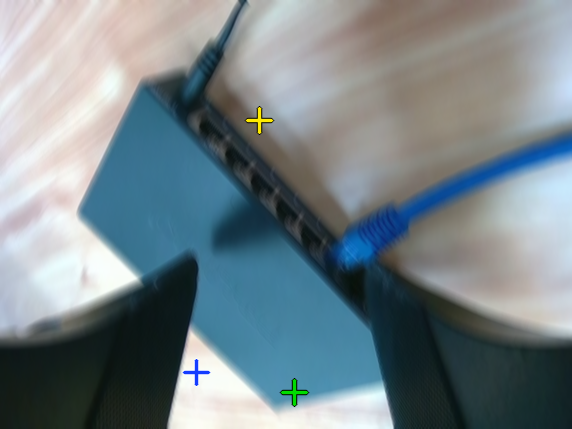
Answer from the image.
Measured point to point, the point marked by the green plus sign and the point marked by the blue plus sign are 12.7 cm apart.
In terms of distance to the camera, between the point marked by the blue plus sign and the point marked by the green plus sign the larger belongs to the point marked by the blue plus sign.
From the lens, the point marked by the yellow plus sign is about 14.0 cm away.
